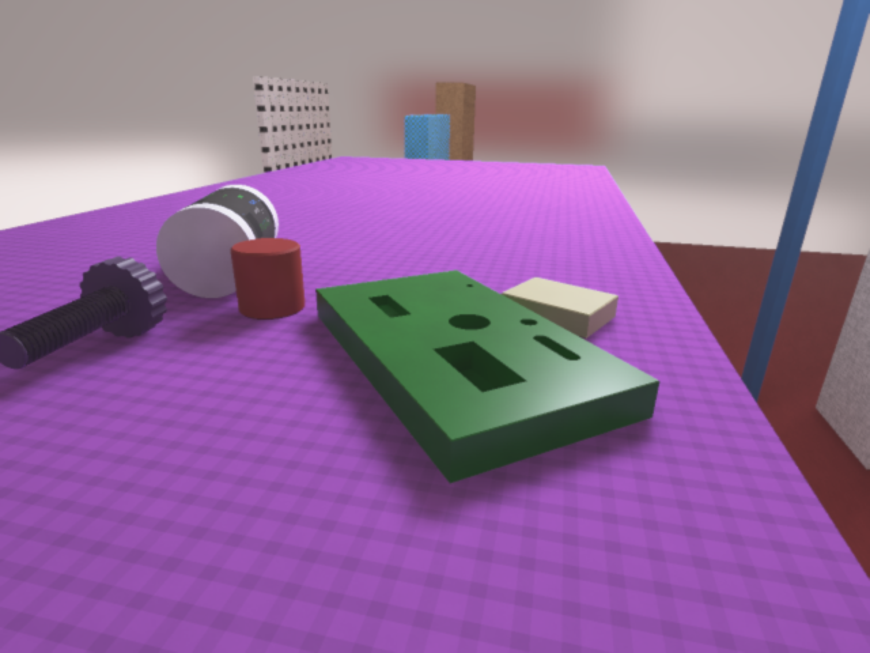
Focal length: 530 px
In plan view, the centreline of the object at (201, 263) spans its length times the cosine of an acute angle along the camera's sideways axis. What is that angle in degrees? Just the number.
84
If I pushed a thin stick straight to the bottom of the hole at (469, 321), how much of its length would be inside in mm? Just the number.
8
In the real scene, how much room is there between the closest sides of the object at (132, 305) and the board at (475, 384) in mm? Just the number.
90
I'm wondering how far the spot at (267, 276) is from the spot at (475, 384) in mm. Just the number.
160
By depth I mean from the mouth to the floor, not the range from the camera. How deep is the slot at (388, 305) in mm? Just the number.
7
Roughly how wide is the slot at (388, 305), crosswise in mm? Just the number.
14
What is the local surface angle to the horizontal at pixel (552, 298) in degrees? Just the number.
2
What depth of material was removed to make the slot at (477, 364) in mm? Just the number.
16
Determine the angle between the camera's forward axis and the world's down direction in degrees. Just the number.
67
